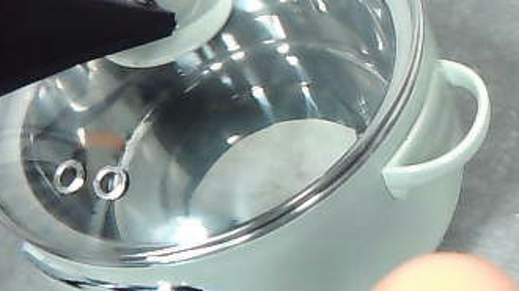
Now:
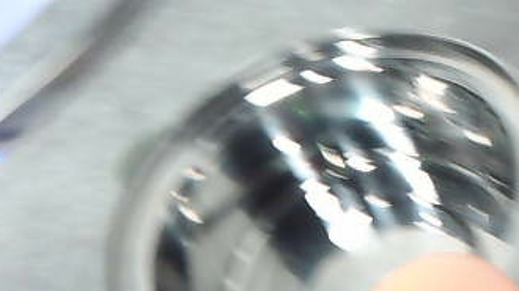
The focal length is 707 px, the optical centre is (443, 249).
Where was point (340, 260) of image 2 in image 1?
[225, 150]
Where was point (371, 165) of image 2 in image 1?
[248, 55]
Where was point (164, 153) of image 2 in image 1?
hidden
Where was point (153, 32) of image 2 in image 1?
out of view
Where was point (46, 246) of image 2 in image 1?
out of view
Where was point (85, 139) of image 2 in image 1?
out of view
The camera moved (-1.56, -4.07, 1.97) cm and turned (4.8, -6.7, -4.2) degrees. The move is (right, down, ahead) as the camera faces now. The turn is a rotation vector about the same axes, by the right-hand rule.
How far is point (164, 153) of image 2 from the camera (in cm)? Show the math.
In image 1: hidden, so can't triangulate
Estimated depth ≈ 40.7 cm
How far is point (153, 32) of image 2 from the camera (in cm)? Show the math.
In image 1: out of view, so can't triangulate
Estimated depth ≈ 73.7 cm
